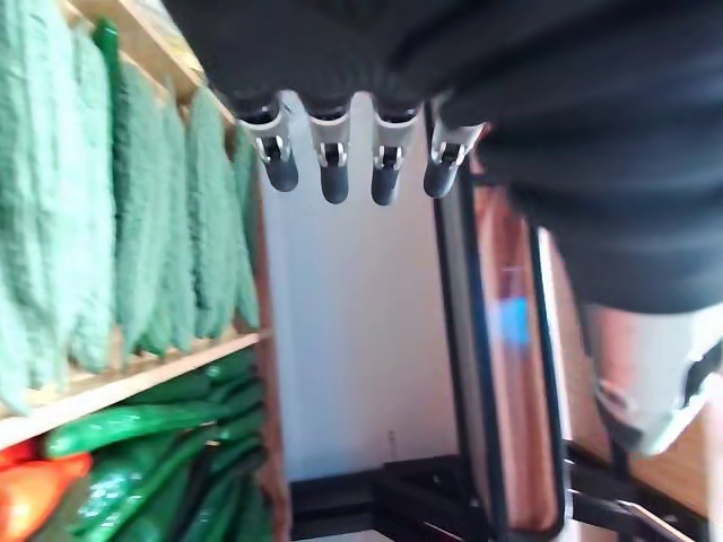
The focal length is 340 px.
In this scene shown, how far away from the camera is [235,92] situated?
0.078 meters

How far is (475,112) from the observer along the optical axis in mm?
63

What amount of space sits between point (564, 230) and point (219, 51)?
76 millimetres

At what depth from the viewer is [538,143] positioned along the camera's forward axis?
6.0 cm

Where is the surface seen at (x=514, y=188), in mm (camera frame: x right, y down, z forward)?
(30, -20, 73)

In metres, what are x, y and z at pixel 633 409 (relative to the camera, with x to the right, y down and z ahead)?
(0.066, 0.032, 0.086)

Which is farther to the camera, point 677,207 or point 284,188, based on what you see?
point 284,188

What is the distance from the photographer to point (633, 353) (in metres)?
0.077

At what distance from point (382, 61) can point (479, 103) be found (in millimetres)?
18

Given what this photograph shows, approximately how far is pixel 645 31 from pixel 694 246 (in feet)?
0.122

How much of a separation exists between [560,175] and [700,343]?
0.158 feet

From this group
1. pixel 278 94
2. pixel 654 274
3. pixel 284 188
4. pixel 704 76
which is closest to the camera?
pixel 704 76

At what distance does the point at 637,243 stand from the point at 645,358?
0.031 metres

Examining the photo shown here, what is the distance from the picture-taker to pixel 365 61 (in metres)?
0.061

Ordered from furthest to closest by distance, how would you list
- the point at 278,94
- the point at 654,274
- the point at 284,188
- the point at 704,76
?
the point at 284,188 → the point at 278,94 → the point at 654,274 → the point at 704,76

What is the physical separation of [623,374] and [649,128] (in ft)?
0.192

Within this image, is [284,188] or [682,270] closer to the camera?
[682,270]

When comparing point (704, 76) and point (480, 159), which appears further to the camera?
point (480, 159)

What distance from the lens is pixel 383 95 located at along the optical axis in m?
0.071

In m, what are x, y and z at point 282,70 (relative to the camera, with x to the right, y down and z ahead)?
(-0.018, -0.042, 0.069)

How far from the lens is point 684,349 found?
2.81 inches

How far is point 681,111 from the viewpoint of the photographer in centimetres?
4.7

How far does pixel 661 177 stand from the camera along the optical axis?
0.173ft
